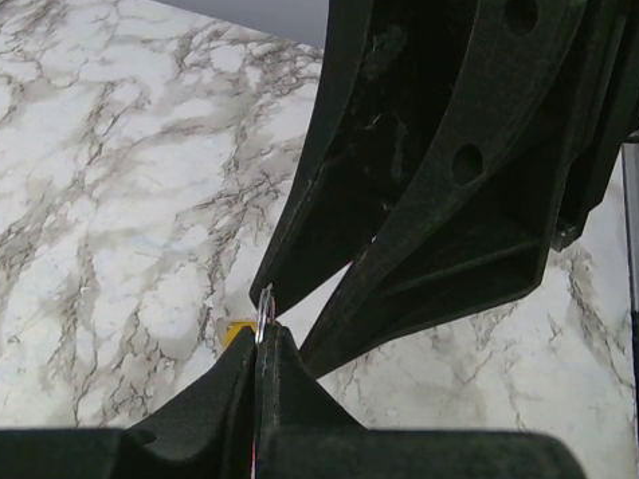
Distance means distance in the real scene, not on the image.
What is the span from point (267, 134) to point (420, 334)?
0.806ft

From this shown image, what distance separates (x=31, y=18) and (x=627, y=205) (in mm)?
666

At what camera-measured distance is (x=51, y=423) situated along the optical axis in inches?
11.96

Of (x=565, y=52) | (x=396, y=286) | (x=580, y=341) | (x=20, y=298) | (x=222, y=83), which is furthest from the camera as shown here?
(x=222, y=83)

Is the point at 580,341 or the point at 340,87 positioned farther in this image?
the point at 580,341

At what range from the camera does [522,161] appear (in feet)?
0.464

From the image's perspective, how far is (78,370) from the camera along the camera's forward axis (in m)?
0.329

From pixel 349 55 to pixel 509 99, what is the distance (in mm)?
53

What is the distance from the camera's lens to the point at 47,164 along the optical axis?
0.446 m

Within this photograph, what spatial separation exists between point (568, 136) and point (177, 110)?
45.2 centimetres

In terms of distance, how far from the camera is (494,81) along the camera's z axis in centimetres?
11.5

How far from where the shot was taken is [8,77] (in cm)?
51.6

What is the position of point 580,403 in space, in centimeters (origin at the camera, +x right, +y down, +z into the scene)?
(18.3, 11.5, 37.2)

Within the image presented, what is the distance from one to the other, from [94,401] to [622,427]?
1.160 feet

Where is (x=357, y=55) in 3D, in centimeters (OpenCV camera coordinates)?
(1.0, -5.0, 14.7)

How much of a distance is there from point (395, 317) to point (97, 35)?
56.3 cm

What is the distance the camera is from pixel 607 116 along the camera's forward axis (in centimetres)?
13.4

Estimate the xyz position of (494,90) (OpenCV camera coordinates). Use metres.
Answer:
(0.037, -0.031, 0.115)

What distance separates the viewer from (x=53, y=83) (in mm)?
520

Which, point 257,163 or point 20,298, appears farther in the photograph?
point 257,163

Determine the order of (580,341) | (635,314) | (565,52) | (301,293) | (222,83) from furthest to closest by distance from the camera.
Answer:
(222,83) → (635,314) → (580,341) → (301,293) → (565,52)

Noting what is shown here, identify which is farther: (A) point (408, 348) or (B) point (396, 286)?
(A) point (408, 348)

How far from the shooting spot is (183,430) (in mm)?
73
